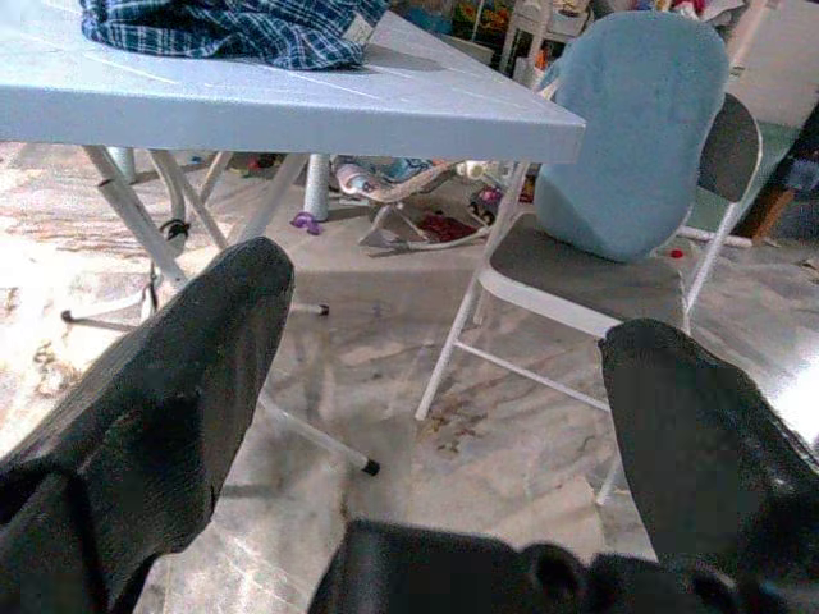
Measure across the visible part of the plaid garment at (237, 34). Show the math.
True span ≈ 27.2 cm
Edge pixels: (85, 34), (367, 34)
Span in pixels = 367 - 85 = 282 px
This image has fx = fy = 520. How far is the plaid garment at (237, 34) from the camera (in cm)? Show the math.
Depth = focal length * true span / span in pixels = 520 * 27.2 / 282 = 50.2 cm
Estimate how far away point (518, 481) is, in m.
1.024
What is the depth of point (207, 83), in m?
0.426
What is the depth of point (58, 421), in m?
0.056
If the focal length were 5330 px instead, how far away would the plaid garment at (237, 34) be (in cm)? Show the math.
Depth = focal length * true span / span in pixels = 5330 * 27.2 / 282 = 514.1 cm
